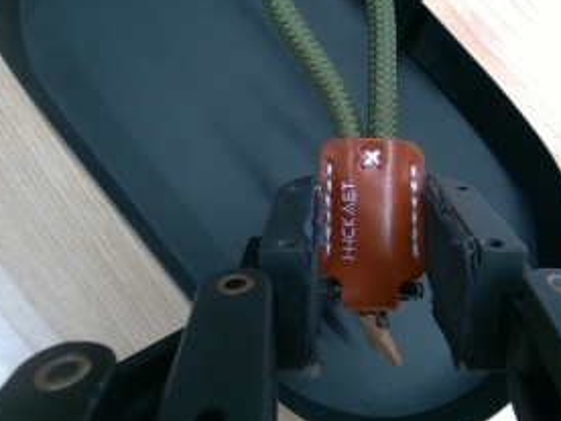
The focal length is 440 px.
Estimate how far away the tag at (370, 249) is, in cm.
9.0
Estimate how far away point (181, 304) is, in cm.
18.6
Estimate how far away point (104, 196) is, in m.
0.190
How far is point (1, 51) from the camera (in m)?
0.193
